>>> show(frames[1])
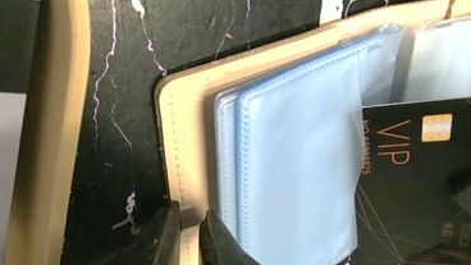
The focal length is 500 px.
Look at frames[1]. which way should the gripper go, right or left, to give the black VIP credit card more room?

left

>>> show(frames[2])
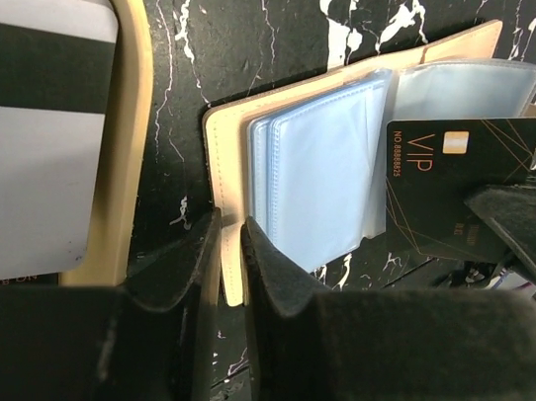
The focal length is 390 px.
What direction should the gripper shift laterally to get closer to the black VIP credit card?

right

